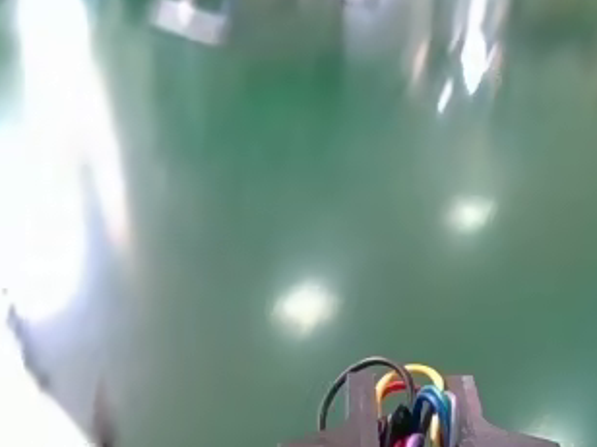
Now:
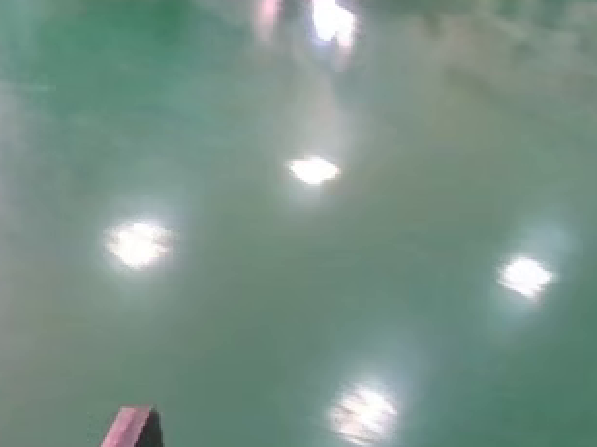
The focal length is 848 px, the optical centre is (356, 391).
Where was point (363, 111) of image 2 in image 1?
[525, 150]
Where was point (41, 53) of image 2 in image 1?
[204, 131]
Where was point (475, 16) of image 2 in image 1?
out of view
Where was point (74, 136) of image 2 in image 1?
[242, 207]
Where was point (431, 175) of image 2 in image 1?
out of view
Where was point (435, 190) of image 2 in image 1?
out of view
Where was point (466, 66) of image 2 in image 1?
out of view
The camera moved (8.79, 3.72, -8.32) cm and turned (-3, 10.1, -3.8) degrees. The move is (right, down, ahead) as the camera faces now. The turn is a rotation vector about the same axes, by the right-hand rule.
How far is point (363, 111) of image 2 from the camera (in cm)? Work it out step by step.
In image 1: (525, 150)
Lens distortion: small
With the camera's turn undone = (525, 150) rotated by (3, -10.1, 3.8) degrees = (392, 114)
Parallax in x = 392 - 363 = 29 px
Pixels from centre = 392 - 356 = 36 px
Depth = (focal length * move right - pixels from centre * move ahead) / parallax = (848 * 8.79 - 36 * (-8.32)) / 29 = (7453.92 - (-299.52)) / 29 = 7753.44 / 29 = 267.4 cm
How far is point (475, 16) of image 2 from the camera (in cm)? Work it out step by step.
In image 1: out of view, so can't triangulate
Depth: about 351.3 cm
